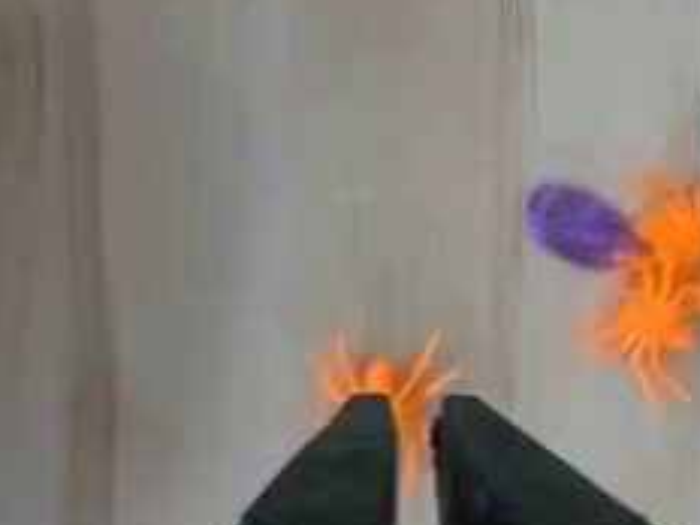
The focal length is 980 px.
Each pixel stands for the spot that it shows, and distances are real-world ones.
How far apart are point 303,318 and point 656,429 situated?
0.252 feet

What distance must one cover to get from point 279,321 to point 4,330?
0.05 meters

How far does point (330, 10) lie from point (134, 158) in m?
0.05

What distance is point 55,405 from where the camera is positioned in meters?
0.19

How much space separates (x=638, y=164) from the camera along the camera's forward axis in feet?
0.66

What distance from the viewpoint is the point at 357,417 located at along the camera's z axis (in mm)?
98

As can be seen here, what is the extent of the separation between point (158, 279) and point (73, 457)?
1.54 inches

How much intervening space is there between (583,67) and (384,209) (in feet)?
0.17

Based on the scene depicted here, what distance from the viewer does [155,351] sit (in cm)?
19.4

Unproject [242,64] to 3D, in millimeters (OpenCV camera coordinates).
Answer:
(-21, -39, 195)

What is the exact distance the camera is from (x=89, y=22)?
0.19 metres

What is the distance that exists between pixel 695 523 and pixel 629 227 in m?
0.06

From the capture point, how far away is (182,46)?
0.636 feet

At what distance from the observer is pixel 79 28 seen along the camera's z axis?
0.630ft

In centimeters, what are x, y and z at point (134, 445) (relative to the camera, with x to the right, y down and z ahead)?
(-4.3, 3.6, 19.3)

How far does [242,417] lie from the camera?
7.68 inches

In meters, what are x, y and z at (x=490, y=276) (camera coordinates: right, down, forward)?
(0.028, 0.003, 0.200)

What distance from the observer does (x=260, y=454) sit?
0.20 m
